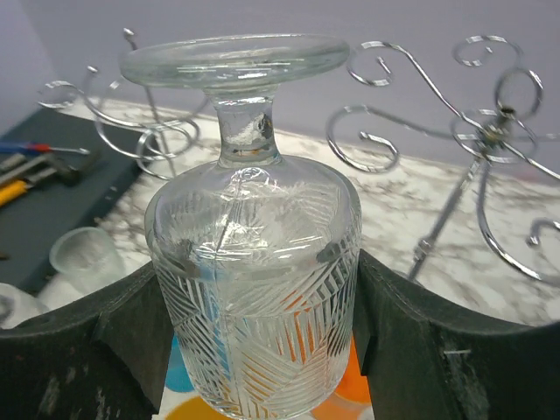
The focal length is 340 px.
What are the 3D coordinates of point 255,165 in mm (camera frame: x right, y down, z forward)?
(-8, -14, 102)

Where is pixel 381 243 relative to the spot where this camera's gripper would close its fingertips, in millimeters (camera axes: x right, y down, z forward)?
(171, 32, 421)

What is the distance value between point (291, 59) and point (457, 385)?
7.6cm

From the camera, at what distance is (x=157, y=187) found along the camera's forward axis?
0.644 m

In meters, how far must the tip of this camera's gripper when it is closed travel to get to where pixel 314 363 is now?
0.049

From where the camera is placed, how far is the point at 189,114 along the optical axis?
2.613ft

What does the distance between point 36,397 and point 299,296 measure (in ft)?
0.204

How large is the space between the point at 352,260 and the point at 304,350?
0.108 feet

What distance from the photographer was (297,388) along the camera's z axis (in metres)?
0.117

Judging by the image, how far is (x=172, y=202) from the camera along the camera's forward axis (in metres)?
0.104

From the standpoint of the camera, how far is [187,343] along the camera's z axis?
113mm

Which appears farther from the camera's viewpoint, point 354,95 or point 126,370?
point 354,95

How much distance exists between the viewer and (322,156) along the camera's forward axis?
2.320 feet

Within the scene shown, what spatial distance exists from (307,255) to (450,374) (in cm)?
4.4

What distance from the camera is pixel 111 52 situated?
746 millimetres

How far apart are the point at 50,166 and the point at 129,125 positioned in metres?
0.214

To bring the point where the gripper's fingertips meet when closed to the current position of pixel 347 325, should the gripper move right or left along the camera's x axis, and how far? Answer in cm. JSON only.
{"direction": "right", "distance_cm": 2.9}

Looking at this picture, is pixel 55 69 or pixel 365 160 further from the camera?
pixel 55 69

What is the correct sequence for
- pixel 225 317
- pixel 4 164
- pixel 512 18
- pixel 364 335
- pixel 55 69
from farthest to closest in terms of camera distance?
pixel 55 69 > pixel 4 164 > pixel 512 18 > pixel 364 335 > pixel 225 317

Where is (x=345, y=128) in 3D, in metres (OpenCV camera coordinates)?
(0.131, -0.176, 0.717)

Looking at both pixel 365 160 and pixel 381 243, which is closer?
pixel 381 243

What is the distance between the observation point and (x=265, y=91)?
8.6 cm

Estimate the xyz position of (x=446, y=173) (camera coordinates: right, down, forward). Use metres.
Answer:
(0.327, -0.078, 0.681)

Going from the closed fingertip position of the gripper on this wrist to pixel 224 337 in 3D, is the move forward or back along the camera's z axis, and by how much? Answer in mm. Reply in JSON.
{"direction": "back", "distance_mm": 47}

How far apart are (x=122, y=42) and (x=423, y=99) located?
2.048 feet

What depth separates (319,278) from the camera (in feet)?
0.324

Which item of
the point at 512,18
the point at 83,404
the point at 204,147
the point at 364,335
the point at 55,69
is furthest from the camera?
the point at 55,69
